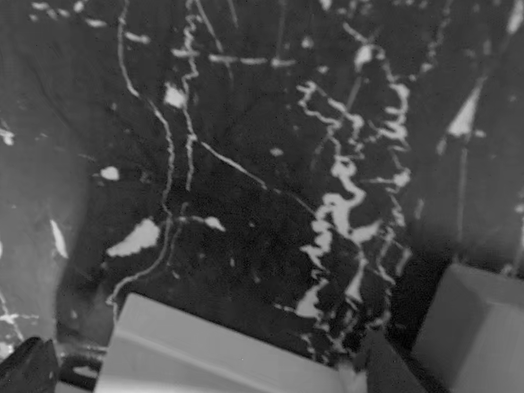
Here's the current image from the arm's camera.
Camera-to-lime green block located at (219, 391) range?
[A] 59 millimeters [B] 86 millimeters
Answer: B
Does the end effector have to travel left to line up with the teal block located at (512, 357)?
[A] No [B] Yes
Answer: A
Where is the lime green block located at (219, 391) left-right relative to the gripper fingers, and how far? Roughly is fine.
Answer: 1 millimeter right.
